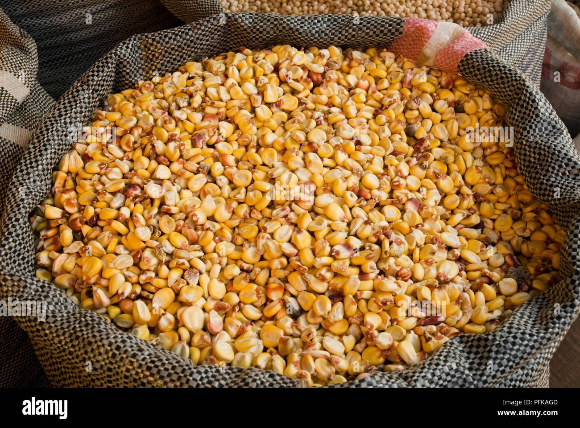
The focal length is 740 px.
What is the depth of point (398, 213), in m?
0.450
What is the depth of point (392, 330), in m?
0.412
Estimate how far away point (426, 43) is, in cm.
49.3
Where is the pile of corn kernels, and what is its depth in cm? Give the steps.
Position in the image: (299, 212)
Edges: (39, 208), (550, 216)
Apparent span = √((550 − 39)² + (216 − 208)²) = 511 px
Physical span ≈ 31.0 cm
Distance from the camera = focal length × physical span ÷ apparent span = 740 × 31.0 ÷ 511 = 44.9 cm
